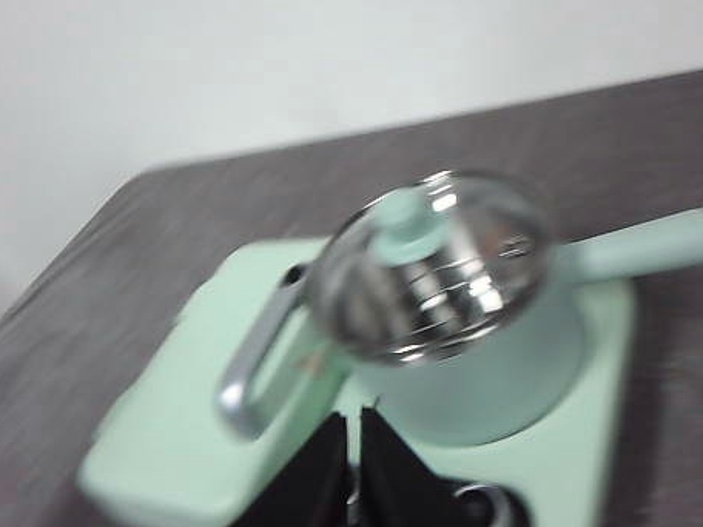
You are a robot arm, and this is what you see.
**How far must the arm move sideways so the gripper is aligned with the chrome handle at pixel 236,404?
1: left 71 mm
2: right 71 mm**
1

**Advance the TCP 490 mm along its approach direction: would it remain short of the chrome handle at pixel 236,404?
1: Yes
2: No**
2

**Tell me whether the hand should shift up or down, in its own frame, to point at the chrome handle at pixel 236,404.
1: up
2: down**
2

